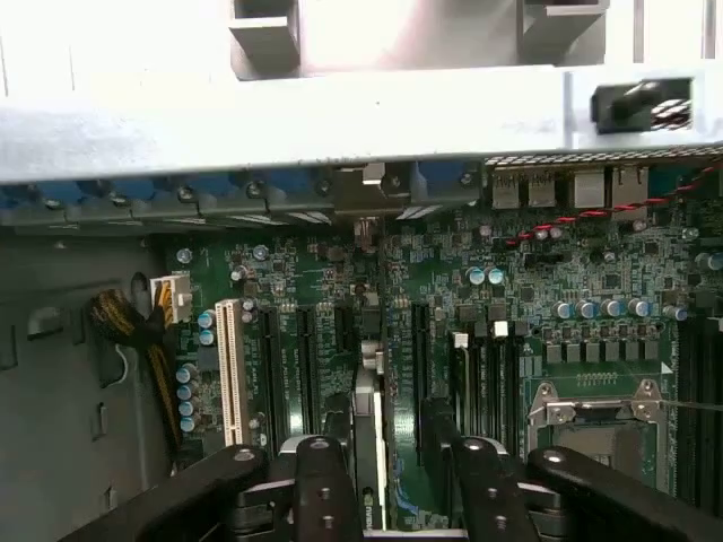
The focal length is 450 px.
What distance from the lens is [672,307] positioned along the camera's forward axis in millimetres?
236

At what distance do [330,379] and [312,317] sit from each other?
1.44 inches

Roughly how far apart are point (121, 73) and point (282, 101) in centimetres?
21.8

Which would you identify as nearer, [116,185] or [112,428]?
[116,185]

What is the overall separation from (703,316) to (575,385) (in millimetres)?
77

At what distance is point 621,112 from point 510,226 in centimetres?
15.5

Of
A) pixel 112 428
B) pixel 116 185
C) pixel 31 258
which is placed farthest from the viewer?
pixel 112 428

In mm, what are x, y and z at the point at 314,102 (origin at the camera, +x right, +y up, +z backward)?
(-9, 34, -87)

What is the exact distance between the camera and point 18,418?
147mm

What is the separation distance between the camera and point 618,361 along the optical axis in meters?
0.24

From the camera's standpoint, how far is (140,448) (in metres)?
0.22

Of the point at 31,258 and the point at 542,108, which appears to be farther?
the point at 31,258

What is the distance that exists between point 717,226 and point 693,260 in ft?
0.07

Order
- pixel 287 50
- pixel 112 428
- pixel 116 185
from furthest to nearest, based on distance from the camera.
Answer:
pixel 287 50
pixel 112 428
pixel 116 185

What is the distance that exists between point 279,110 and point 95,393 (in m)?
0.16

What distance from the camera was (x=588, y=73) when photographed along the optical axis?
8.7 centimetres

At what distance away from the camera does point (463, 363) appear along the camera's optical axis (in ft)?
0.72

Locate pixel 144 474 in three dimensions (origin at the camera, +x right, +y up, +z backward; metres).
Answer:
(-0.110, -0.101, -0.224)

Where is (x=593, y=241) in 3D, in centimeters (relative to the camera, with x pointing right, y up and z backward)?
(12.5, 1.9, -23.8)

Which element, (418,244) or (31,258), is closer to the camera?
(31,258)

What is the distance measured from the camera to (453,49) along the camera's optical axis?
0.809 feet

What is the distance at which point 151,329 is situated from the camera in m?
0.19

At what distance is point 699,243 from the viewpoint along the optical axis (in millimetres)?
237
